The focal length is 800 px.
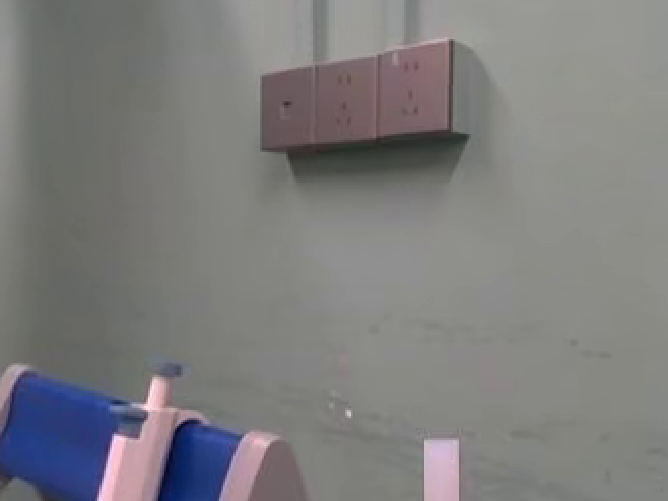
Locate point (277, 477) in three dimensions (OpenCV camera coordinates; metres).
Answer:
(-0.029, 0.117, 0.409)

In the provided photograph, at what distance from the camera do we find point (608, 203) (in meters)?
0.672

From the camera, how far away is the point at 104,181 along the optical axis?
47.32 inches

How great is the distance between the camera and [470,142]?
30.34 inches

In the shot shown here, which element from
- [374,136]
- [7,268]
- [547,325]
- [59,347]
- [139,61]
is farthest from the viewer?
[7,268]

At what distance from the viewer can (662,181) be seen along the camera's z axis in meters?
0.641

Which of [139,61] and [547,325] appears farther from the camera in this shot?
[139,61]

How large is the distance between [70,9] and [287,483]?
106.7 cm

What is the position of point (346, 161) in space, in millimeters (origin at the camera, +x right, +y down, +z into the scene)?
(14, -96, 878)

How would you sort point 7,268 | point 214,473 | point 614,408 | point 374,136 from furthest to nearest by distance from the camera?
point 7,268 > point 374,136 > point 614,408 > point 214,473

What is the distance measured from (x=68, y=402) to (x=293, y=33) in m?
0.546

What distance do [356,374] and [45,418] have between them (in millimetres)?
374

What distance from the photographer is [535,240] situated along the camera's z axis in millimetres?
718

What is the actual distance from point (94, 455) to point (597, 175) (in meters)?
0.458

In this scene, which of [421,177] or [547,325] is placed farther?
[421,177]

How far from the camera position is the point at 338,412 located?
874 millimetres

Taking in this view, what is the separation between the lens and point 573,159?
0.696 metres

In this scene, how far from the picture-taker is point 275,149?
2.973ft

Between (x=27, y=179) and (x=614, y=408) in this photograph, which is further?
(x=27, y=179)

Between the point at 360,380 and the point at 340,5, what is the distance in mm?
410

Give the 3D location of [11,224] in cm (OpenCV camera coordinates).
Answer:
(-54.5, -4.3, 139.9)

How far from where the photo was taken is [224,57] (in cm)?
102.2

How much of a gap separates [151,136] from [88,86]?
18.7cm
